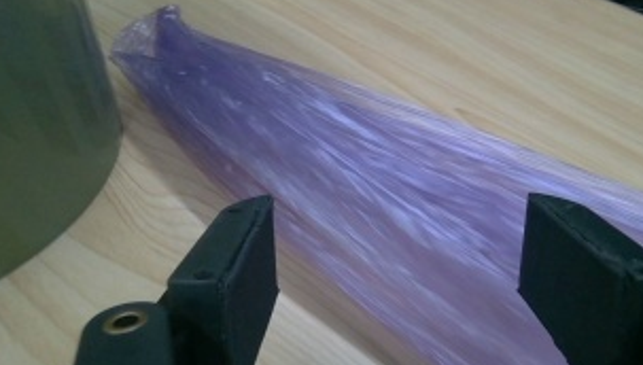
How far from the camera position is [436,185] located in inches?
8.09

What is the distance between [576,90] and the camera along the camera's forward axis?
0.25 meters

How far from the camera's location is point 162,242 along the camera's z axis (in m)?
0.18

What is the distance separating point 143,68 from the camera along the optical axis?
9.53 inches

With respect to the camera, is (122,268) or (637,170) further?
(637,170)

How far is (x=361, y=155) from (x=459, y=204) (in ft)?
0.16

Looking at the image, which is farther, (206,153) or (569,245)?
(206,153)

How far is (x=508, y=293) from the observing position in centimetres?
17.1

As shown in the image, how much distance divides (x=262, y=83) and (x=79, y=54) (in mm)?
90

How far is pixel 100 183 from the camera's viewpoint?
201 millimetres

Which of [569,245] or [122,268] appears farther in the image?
[122,268]

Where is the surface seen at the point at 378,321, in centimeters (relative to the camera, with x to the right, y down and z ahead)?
(2.1, 5.0, 16.5)

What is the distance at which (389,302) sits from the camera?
169mm

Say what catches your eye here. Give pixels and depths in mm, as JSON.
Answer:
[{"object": "bag", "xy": [419, 200], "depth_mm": 200}]

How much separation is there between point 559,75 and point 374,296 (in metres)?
0.18

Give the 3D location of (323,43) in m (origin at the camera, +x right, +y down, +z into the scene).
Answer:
(0.002, -0.082, 0.274)

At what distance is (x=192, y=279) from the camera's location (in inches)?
2.76

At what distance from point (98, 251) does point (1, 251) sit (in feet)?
0.10
